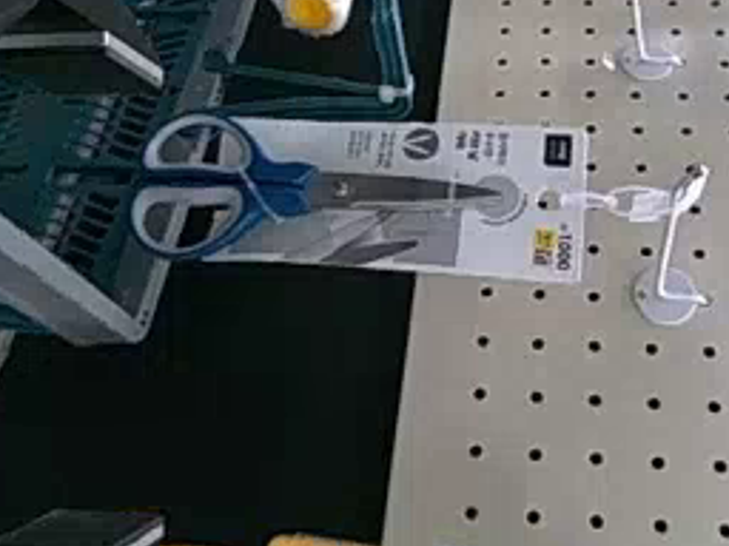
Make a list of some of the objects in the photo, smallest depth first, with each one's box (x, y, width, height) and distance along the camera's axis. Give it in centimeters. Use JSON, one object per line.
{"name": "blue handled scissors", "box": [131, 114, 370, 148], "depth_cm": 27.7}
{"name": "white metal peg hook", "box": [632, 165, 77, 162], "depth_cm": 32.4}

